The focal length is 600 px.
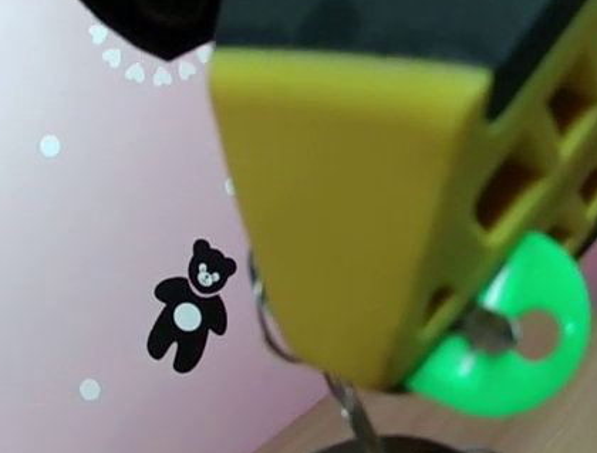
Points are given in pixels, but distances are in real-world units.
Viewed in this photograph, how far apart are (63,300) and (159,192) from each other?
16.3 centimetres

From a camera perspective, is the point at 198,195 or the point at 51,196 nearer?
the point at 51,196

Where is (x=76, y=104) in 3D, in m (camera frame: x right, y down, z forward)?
(-0.244, -0.131, 0.605)

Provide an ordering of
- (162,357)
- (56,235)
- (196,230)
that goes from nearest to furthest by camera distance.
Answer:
(56,235), (162,357), (196,230)

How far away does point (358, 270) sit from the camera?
0.060 metres

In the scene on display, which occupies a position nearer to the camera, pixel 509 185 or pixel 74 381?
pixel 509 185

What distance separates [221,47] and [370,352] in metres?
0.038

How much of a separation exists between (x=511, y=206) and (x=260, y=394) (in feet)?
2.203

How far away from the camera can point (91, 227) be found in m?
0.605

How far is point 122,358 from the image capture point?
60.8cm

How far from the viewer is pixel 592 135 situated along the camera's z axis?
6.1 centimetres

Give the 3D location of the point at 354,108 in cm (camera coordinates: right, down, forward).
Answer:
(0.5, -1.1, 5.3)

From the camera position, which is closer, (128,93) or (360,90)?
(360,90)

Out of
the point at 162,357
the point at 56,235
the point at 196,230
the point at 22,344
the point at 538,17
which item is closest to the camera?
the point at 538,17

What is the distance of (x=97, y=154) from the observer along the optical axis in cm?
61.6

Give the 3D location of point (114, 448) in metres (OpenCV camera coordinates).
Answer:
(-0.202, 0.236, 0.586)

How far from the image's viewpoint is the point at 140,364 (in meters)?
0.618

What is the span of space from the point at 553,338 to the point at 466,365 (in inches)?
0.40

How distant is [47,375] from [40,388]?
0.052 ft

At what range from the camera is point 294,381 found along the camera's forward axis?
724 millimetres

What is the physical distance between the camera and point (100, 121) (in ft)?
2.035

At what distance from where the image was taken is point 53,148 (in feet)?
1.927

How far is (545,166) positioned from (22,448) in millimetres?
612
